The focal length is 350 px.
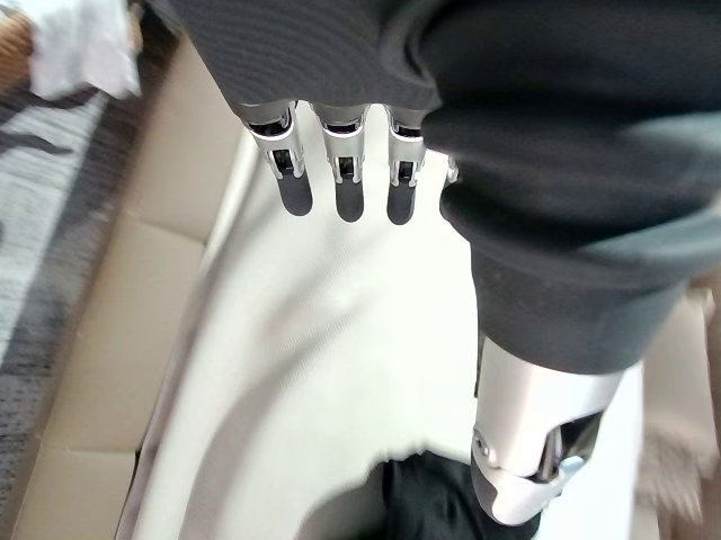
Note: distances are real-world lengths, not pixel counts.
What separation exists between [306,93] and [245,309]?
0.27 meters

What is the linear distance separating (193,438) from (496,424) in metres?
0.31

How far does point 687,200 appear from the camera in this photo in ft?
0.16

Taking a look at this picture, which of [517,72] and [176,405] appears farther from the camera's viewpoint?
[176,405]

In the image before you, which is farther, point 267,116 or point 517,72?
point 267,116

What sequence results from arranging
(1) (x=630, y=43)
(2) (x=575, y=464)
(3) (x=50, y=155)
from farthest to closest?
(3) (x=50, y=155)
(2) (x=575, y=464)
(1) (x=630, y=43)

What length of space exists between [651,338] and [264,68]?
92 mm

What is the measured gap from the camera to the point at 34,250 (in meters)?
0.44

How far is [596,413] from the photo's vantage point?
7.0 cm

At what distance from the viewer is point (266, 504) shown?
282 mm

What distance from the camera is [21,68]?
0.31 m

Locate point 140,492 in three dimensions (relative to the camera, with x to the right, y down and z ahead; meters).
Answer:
(-0.207, 0.182, 0.321)

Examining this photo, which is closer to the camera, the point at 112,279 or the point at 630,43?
the point at 630,43

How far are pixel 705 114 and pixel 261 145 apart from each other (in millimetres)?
128

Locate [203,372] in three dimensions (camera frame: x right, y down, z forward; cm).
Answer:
(-15.3, 7.5, 32.6)

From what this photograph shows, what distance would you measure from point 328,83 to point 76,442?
37.5 cm

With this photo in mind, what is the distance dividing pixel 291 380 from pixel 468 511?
18.3cm

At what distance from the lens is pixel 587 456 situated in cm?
7.7

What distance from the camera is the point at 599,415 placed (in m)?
0.07

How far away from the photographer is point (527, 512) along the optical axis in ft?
0.30

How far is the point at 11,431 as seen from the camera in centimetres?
42.8

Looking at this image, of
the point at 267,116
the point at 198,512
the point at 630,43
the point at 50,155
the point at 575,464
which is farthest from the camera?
the point at 50,155

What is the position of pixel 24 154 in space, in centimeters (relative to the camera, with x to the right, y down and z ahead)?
(-42.4, -16.7, 43.1)
